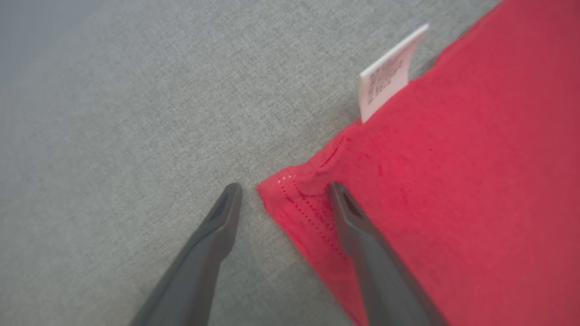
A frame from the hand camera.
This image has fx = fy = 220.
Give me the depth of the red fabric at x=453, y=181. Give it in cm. Approx. 10 centimetres.
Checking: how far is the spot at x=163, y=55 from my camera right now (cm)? Approx. 14 centimetres.
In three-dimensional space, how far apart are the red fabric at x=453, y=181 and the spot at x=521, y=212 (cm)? Approx. 3 centimetres.
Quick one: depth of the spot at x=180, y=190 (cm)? Approx. 11 centimetres.
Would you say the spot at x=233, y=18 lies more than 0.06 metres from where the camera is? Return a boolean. True
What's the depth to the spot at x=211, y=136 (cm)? Approx. 12 centimetres.
